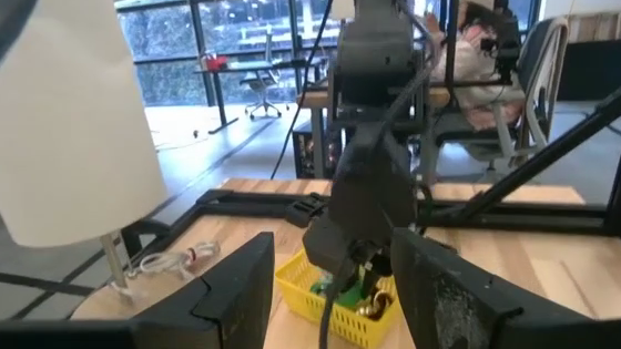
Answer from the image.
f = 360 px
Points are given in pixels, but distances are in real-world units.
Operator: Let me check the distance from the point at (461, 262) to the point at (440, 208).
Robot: Approximately 591 mm.
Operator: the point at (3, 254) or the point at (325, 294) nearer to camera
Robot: The point at (325, 294).
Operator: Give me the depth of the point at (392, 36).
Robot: Approximately 298 mm.
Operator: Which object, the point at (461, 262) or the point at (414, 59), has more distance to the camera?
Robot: The point at (414, 59).
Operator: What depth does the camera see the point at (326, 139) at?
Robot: Approximately 2162 mm.
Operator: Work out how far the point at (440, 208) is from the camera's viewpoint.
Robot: Approximately 639 mm.
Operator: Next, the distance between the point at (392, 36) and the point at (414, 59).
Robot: Approximately 28 mm.
